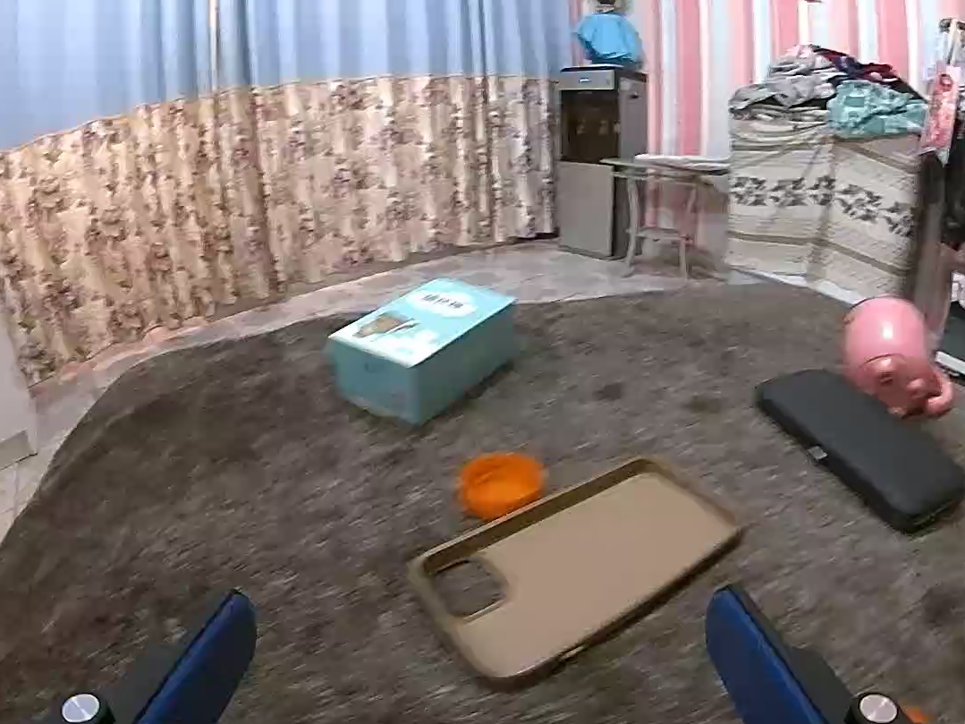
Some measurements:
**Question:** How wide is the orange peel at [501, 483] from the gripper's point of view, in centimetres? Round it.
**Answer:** approx. 5 centimetres

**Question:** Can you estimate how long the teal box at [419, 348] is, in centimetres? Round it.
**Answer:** approx. 13 centimetres

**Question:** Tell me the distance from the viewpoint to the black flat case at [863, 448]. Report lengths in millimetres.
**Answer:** approx. 268 millimetres

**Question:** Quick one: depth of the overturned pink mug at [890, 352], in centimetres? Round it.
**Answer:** approx. 30 centimetres

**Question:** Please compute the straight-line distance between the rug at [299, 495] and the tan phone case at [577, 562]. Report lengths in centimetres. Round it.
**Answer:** approx. 14 centimetres

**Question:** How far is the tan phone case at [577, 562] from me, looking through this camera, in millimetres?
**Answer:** approx. 234 millimetres

